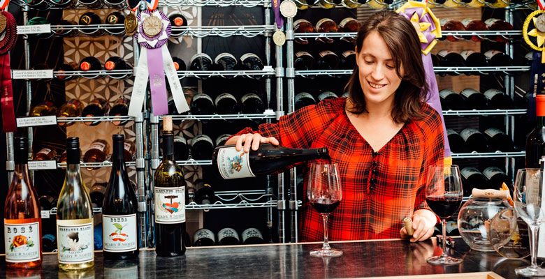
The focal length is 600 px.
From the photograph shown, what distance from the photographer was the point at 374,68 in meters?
1.92

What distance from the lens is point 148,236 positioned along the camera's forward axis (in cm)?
361

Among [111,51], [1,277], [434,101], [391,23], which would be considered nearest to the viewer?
[1,277]

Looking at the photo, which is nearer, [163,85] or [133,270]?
[133,270]

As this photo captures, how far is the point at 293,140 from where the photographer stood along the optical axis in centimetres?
220

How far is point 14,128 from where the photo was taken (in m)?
3.37

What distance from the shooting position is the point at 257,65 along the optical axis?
12.1ft

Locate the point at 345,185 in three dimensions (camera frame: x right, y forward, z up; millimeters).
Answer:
(243, 2006, -155)

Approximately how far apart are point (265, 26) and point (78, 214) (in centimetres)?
233

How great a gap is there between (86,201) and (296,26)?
2467 millimetres

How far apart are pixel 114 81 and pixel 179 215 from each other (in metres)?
2.65

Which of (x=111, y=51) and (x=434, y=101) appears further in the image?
(x=111, y=51)

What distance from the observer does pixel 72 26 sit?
11.3 feet

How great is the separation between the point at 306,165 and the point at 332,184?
0.60 meters

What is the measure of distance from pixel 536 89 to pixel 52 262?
310cm

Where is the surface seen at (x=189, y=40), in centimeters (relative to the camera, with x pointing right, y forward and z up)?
(-55, 399, 65)

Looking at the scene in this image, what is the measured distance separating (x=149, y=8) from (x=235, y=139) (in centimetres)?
156

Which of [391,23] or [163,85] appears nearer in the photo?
[391,23]

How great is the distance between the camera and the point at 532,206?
4.19ft

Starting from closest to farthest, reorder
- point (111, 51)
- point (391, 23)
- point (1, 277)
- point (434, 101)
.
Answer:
1. point (1, 277)
2. point (391, 23)
3. point (434, 101)
4. point (111, 51)

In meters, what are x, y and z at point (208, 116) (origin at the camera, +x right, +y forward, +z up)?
(-0.38, 3.56, 0.13)

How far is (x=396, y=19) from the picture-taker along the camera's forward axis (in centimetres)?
197

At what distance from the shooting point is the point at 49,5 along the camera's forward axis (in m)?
3.55
